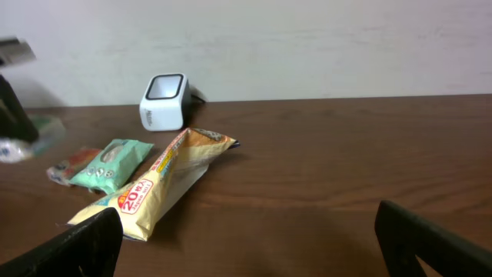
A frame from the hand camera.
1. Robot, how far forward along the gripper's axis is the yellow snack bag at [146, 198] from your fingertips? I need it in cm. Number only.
12.8
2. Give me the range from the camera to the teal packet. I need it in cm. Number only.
35.7
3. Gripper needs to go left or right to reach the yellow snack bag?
left
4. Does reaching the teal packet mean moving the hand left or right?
left
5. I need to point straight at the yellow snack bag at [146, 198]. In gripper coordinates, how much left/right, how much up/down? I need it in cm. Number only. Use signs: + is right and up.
-9.8, -8.8
